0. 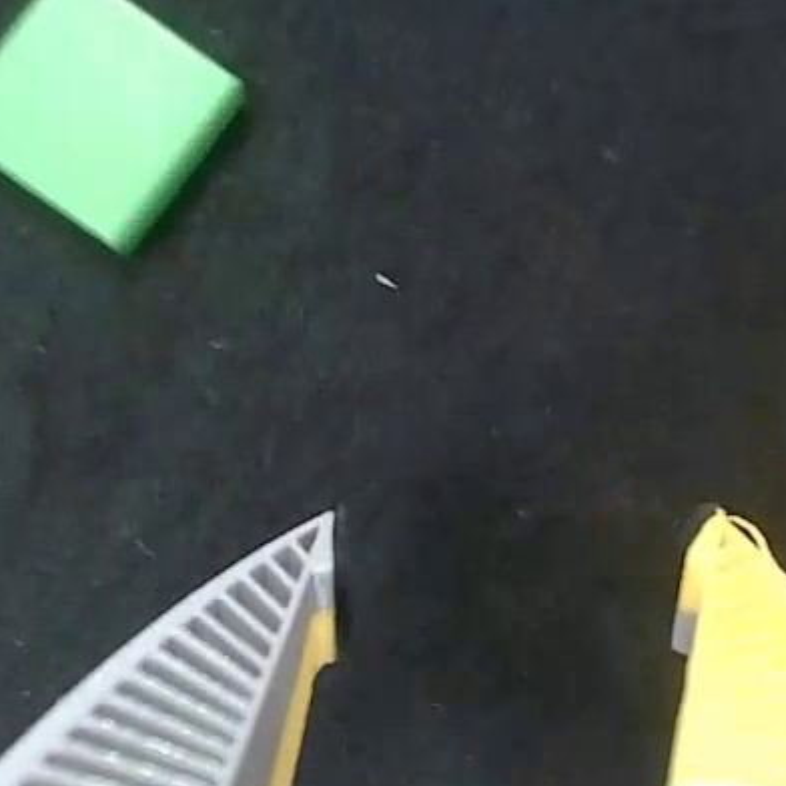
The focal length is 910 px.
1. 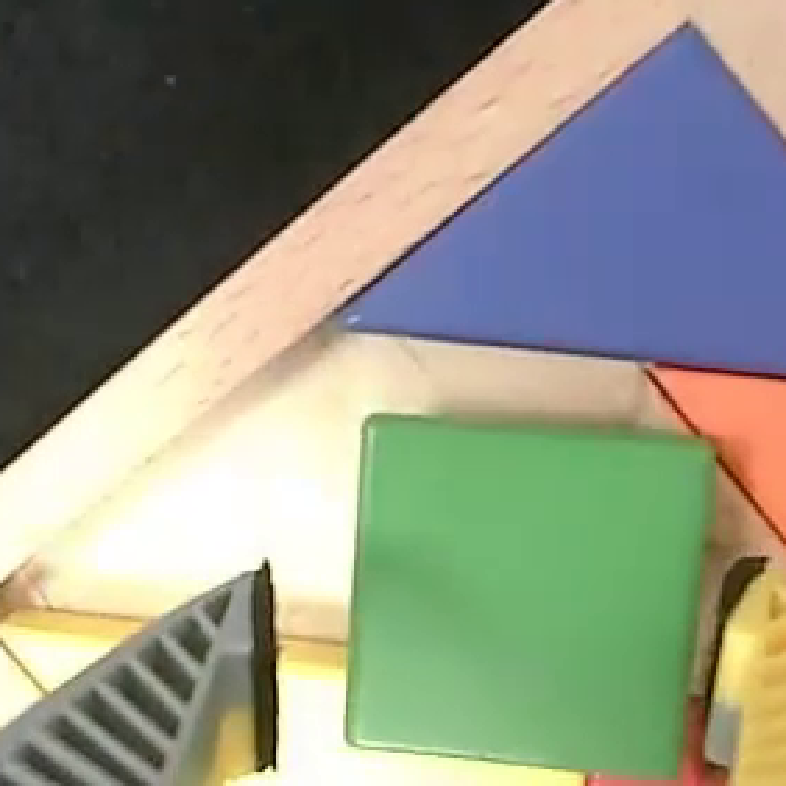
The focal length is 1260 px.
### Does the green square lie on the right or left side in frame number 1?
right

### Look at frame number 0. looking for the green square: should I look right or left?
left

